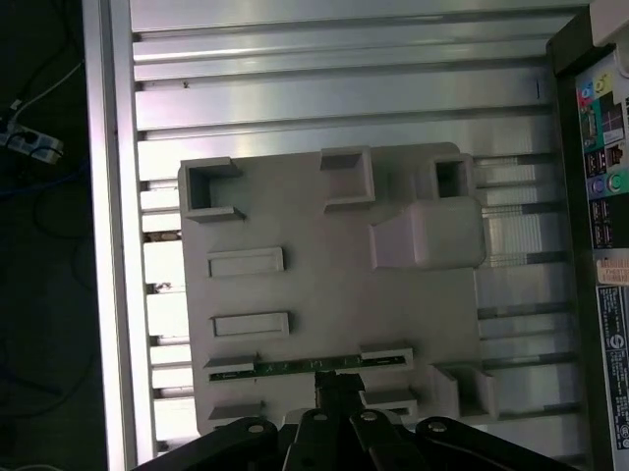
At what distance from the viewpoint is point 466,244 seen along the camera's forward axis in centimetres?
15.6

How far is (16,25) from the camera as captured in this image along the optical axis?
1.143 meters

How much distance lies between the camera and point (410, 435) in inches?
4.51

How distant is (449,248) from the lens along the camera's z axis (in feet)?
0.513

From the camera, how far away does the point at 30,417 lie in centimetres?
109.4

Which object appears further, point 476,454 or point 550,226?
point 550,226

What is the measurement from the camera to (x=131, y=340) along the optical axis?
29.6cm

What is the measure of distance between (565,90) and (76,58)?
1.305 m

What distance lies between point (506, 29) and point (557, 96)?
0.231ft

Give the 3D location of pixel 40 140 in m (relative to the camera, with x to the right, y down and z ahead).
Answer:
(-0.782, -0.289, 1.107)

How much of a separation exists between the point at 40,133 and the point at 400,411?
1.261 m

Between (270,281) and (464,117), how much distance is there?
19.9 cm

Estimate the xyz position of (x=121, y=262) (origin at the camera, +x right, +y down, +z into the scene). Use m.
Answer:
(-0.149, 0.016, 0.301)

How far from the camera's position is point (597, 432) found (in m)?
0.284

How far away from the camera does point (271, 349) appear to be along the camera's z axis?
0.290 m

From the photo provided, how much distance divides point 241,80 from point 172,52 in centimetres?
5.9

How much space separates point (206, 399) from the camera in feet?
0.942

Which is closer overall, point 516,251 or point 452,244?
point 452,244

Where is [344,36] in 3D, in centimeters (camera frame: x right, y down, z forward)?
(2.5, -16.3, 30.8)

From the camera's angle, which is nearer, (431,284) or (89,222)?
(431,284)

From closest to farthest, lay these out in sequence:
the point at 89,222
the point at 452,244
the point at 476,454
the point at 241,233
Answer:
the point at 476,454 → the point at 452,244 → the point at 241,233 → the point at 89,222

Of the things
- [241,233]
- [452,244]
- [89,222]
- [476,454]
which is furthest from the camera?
[89,222]

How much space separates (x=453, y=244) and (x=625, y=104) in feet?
0.642
